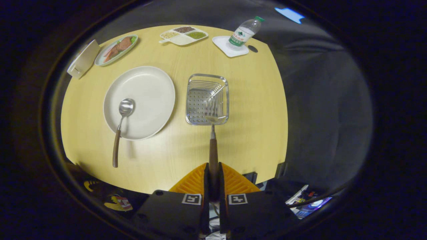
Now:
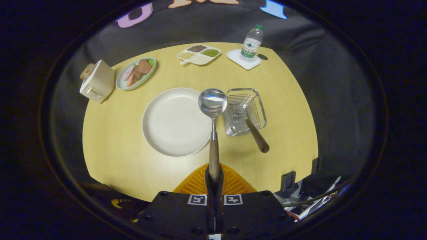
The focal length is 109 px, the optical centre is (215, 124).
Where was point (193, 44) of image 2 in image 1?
[182, 26]
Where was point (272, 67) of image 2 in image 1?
[259, 61]
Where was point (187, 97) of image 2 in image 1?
[153, 77]
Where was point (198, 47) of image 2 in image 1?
[186, 28]
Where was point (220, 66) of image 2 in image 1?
[201, 49]
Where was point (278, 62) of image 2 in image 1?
[268, 57]
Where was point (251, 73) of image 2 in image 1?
[232, 61]
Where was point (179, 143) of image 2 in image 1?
[135, 126]
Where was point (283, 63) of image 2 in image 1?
[273, 60]
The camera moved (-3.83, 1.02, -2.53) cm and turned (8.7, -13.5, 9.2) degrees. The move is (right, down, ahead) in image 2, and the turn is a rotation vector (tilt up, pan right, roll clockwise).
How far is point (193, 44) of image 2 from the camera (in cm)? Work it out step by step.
Match in image 1: (182, 26)
Lens distortion: too large to triangulate
Depth by eye: about 41.1 cm
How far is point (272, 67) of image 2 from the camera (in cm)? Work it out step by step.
Match in image 1: (259, 61)
Lens distortion: too large to triangulate
Depth by eye: about 40.1 cm
